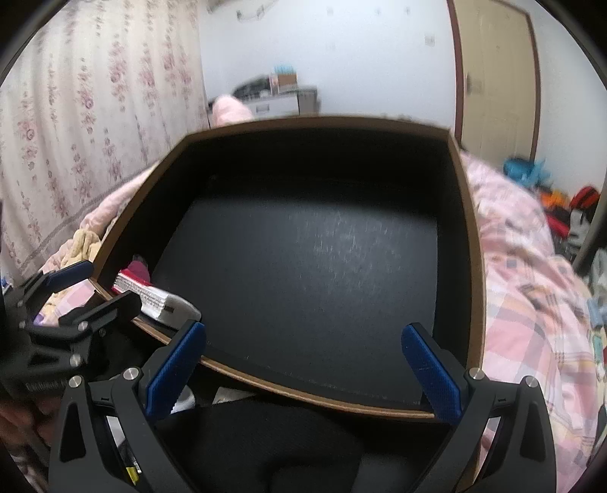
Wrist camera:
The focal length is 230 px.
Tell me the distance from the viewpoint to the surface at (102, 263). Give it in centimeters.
Approx. 18.2 centimeters
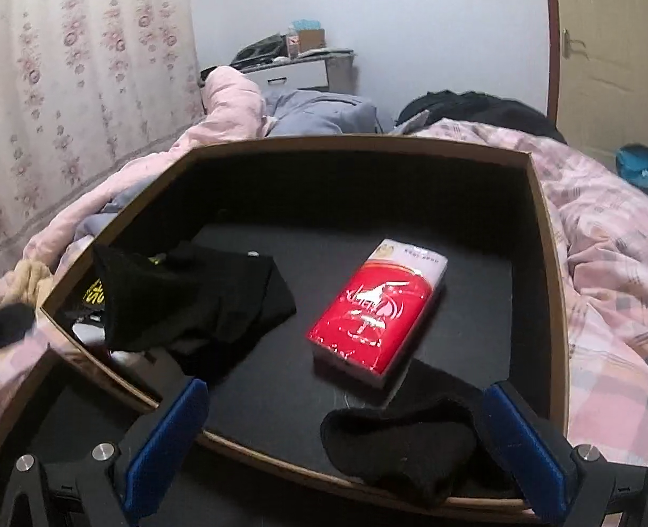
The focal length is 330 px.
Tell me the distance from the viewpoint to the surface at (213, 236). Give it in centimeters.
Approx. 32.5 centimeters
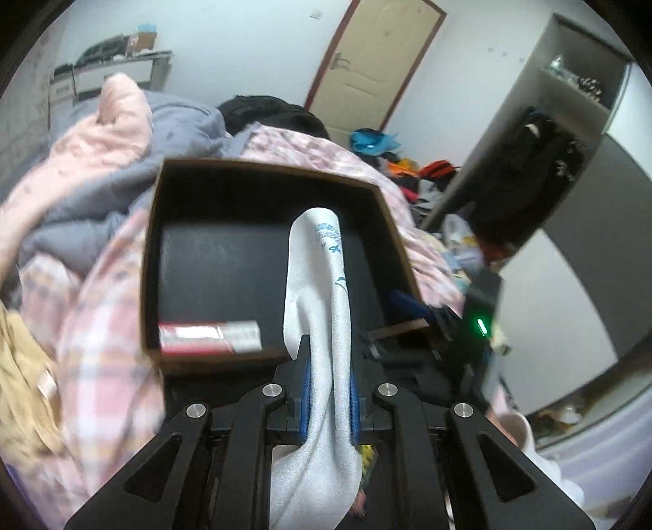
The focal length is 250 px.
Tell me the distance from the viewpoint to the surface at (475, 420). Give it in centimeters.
Approx. 5.9 centimeters
